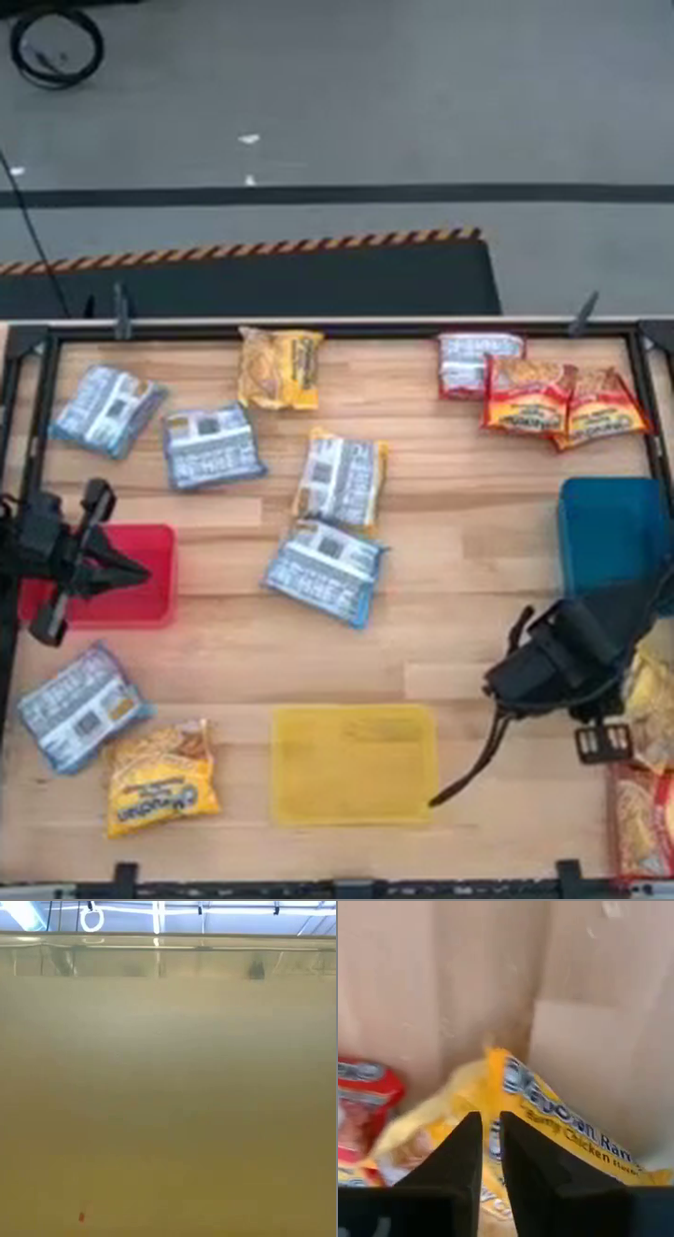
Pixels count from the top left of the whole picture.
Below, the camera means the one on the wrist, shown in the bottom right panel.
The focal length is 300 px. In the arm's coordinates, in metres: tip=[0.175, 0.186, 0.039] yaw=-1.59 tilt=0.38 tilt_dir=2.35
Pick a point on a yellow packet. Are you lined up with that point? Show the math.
Yellow packet: pixel (569, 1141)
Going straight down, the gripper lands at: (501, 1094)
Offset right in the image ≈ 0.030 m
Offset up in the image ≈ -0.020 m
Image right, in the arm's axes = (cos(yaw), sin(yaw)) = (cos(-1.59), sin(-1.59)) = (-0.019, -1.000)
Image up, in the arm's axes = (-sin(yaw), cos(yaw)) = (1.000, -0.019)
Move = offset right × image right + offset up × image up = 0.030 × (-0.019, -1.000) + (-0.020) × (1.000, -0.019) = (-0.021, -0.030) m
Target = tip + move = (0.175, 0.186) + (-0.021, -0.030) = (0.154, 0.156) m
Distance to move = √((-0.021)² + (-0.030)²) = 0.037 m
Lined up (within 0.02 m)? 0.037 ≥ 0.02, so no
